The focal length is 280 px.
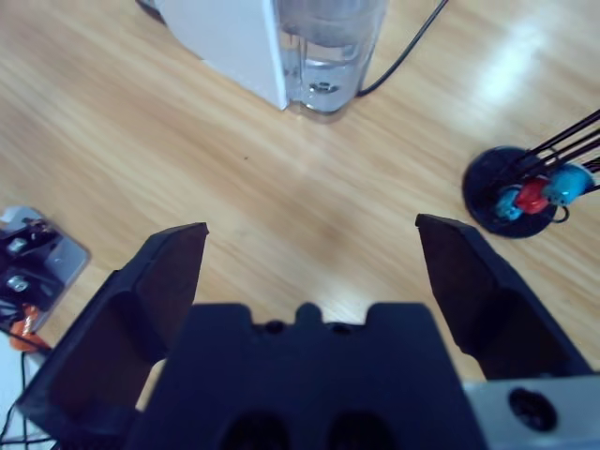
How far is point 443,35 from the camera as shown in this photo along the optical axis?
359 millimetres

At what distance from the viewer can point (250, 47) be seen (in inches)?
10.49

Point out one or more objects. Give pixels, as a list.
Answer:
- black cable [405, 52]

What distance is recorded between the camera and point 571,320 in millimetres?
308

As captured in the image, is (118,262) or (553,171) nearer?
(553,171)

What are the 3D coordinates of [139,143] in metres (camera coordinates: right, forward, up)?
(-0.207, 0.340, 0.116)

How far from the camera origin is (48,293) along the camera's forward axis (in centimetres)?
30.1

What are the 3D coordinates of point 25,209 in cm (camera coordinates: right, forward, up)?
(-33.3, 32.0, 3.4)

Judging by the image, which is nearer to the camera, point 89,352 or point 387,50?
point 89,352

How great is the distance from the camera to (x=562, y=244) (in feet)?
1.05

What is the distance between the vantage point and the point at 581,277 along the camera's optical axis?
0.32m

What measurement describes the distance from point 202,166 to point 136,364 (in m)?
0.30

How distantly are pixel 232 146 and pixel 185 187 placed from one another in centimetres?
7.5

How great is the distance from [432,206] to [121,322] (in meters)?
0.33

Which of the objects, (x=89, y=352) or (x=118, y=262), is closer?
(x=89, y=352)

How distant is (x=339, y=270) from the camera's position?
31.7cm

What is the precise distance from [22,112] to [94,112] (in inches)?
4.04

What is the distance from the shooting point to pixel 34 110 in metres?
0.35
